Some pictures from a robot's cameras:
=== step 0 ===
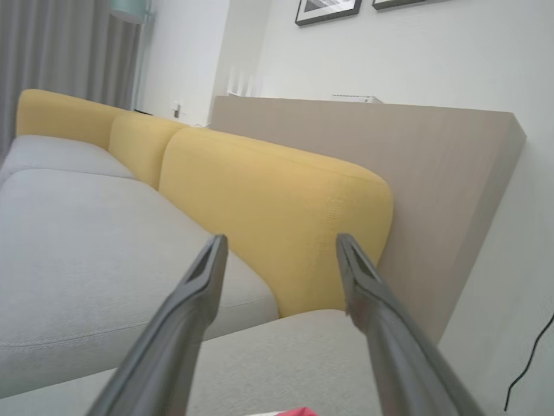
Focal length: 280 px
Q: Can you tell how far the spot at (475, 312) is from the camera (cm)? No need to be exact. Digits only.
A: 89
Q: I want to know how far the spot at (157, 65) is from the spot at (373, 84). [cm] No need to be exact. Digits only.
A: 205
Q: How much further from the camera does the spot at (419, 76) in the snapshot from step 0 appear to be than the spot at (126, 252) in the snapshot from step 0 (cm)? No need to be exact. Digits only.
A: 49
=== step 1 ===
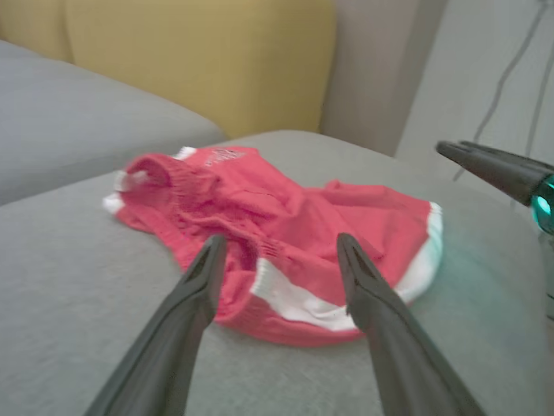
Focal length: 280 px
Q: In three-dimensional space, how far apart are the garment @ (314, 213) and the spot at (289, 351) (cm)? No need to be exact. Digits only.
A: 11
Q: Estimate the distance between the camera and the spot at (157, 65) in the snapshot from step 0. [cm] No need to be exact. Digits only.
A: 250
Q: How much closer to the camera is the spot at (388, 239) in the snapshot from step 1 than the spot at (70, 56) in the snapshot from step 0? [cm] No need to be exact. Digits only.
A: 242
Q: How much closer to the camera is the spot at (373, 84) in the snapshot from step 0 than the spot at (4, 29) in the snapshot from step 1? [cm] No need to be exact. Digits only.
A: 37
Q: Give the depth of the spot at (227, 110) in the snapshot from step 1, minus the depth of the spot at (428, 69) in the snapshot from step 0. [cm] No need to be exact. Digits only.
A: -36
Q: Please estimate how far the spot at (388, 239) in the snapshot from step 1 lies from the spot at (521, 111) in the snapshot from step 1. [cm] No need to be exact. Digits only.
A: 85
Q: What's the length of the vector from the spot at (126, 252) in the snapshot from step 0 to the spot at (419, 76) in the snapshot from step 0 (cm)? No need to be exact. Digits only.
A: 117
